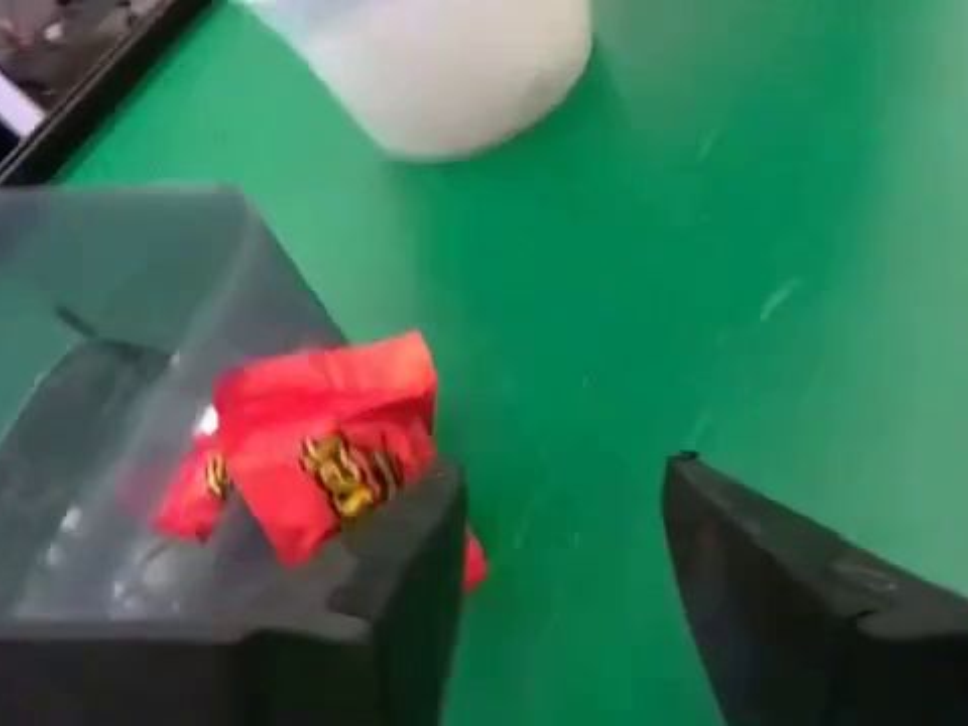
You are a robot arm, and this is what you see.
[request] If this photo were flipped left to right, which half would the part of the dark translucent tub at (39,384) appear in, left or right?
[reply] Right.
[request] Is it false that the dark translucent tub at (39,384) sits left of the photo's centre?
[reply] No.
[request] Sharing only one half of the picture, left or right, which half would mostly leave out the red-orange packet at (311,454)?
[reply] Right.
